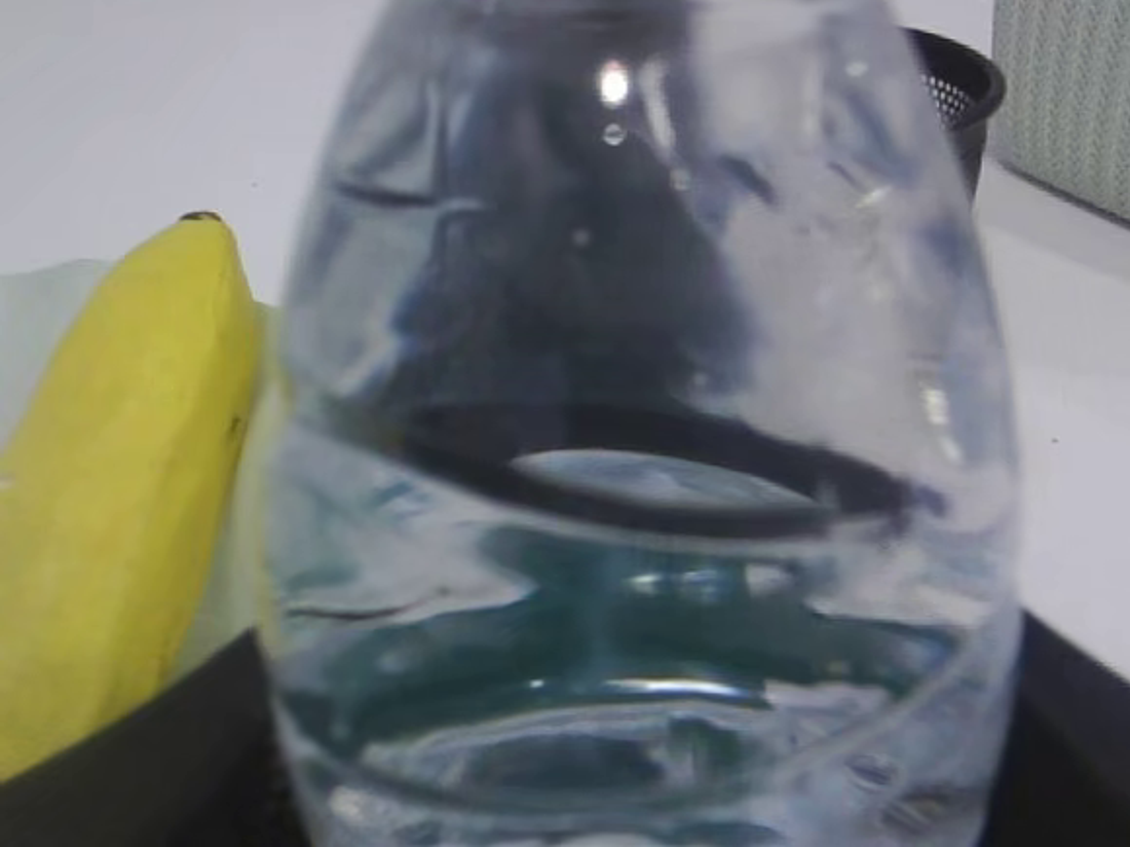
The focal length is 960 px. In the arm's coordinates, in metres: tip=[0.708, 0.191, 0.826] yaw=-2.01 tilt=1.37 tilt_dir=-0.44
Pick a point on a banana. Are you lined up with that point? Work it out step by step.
Banana: at (117, 495)
Spot straight below the gripper: below the image
Error right in the image ≈ -0.088 m
Error up in the image ≈ 0.040 m
Image right, in the arm's axes = (cos(yaw), sin(yaw)) = (cos(-2.01), sin(-2.01)) = (-0.425, -0.905)
Image up, in the arm's axes = (-sin(yaw), cos(yaw)) = (0.905, -0.425)
Move = error right × image right + error up × image up = -0.088 × (-0.425, -0.905) + 0.040 × (0.905, -0.425) = (0.074, 0.063) m
Goal = tip + move = (0.708, 0.191) + (0.074, 0.063) = (0.782, 0.254) m
Length of the move = √(0.074² + 0.063²) = 0.097 m
Lined up (within 0.02 m)? 0.097 ≥ 0.02, so no
